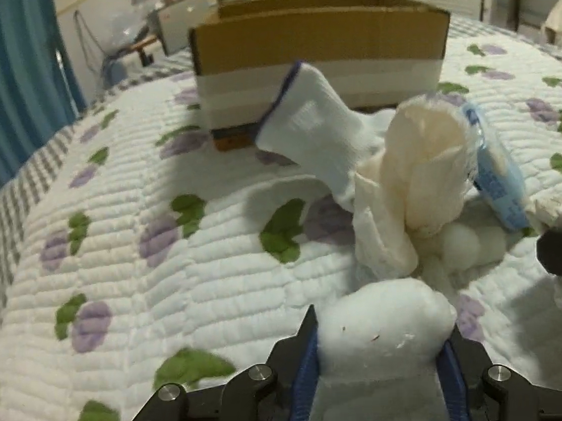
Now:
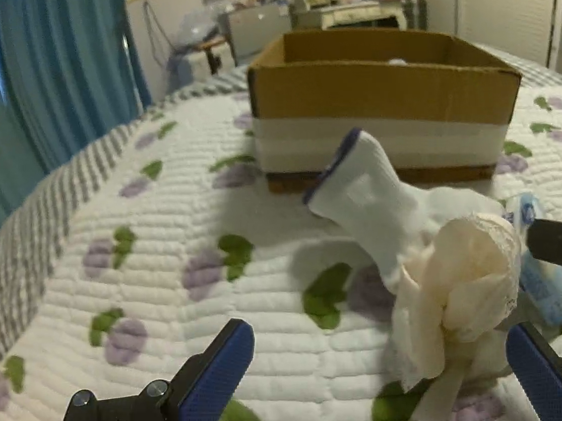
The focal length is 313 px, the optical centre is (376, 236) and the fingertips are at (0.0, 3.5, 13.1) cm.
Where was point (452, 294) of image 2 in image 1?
[412, 184]
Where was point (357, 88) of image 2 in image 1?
[293, 35]
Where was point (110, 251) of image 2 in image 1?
[66, 240]
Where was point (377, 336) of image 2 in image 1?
[340, 259]
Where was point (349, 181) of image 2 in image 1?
[294, 110]
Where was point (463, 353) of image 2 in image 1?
[432, 247]
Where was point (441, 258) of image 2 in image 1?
[395, 151]
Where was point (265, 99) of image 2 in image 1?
[207, 55]
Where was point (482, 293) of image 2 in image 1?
[441, 171]
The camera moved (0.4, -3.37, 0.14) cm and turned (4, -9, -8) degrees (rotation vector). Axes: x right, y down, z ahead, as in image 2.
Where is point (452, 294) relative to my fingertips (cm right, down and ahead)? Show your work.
Same point in image 1: (412, 184)
Lens distortion: small
Corrected for the turn = (412, 184) rotated by (-4, 9, 8) degrees = (468, 214)
Disparity in y = 214 - 294 = -80 px
Pixels from centre = 214 - 236 = -22 px
Depth = (focal length * move down - pixels from centre * move ahead) / disparity = (313 * (-3.37) - (-22) * 0.14) / (-80) = (-1054.81 - (-3.08)) / (-80) = -1051.73 / (-80) = 13.1 cm
Right of the camera = (x - centre x) * depth / focal length = (452 - 376) * 13.1 / 313 = 3.2 cm
Down from the camera = (y - centre y) * depth / focal length = (294 - 236) * 13.1 / 313 = 2.4 cm
Offset = (right, down, depth) - fingertips = (3.2, 2.4, 13.1) - (0.0, 3.5, 13.1) = (3.2, -1.1, 0.0) cm
Is that point where the fingertips would close? maybe
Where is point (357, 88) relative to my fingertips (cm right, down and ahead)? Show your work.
Same point in image 1: (293, 35)
Lens distortion: too large to triangulate
Depth by eye ≈ 20.0 cm
Right of the camera ≈ -1.3 cm
Down from the camera ≈ -10.3 cm
Offset = (right, down, depth) - fingertips = (-1.3, -10.3, 20.0) - (0.0, 3.5, 13.1) = (-1.3, -13.8, 6.9) cm
Is that point where the fingertips would close? no
